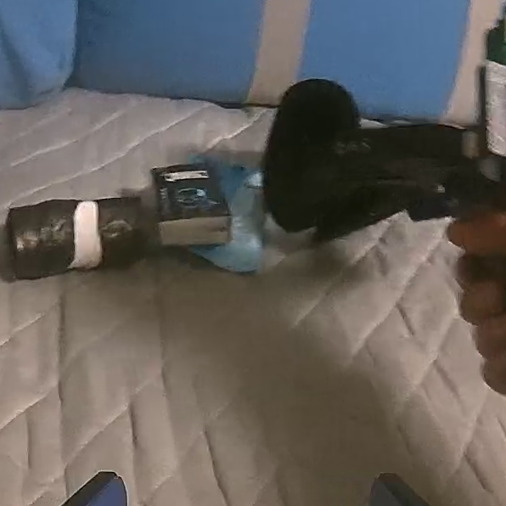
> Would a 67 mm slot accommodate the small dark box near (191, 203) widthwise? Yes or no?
yes
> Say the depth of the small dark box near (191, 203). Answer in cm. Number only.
41.9
